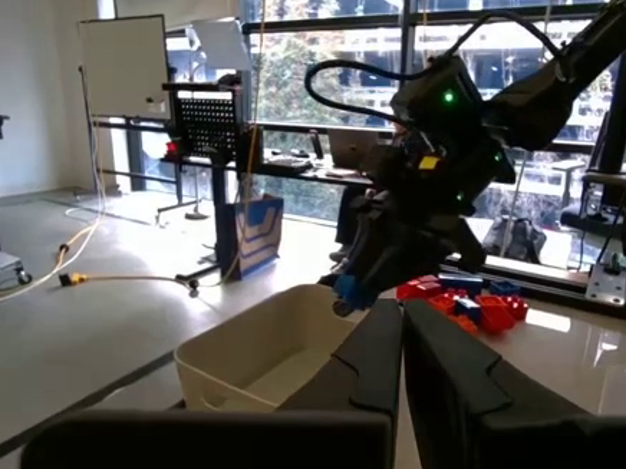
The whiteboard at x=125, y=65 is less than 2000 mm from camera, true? no
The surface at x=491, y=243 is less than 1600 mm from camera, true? no
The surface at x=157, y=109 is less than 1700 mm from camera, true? no
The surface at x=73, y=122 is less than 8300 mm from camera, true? yes
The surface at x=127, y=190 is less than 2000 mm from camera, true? no
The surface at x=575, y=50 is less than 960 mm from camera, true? yes
